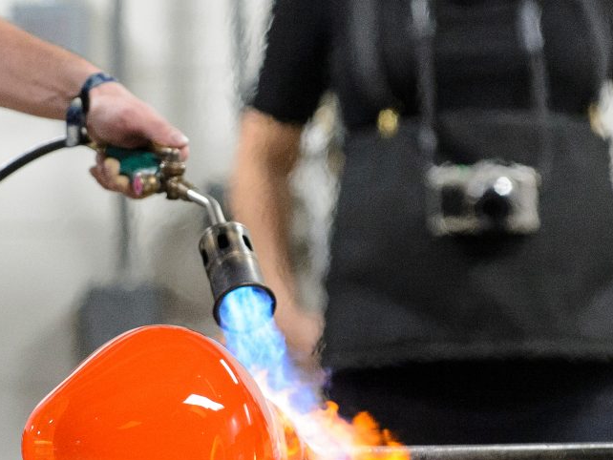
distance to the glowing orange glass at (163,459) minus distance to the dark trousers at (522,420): -70 centimeters.
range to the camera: 198 centimeters.
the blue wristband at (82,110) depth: 171 centimeters.
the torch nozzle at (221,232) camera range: 151 centimeters.
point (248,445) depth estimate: 133 centimeters.
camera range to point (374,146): 206 centimeters.
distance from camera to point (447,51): 203 centimeters.
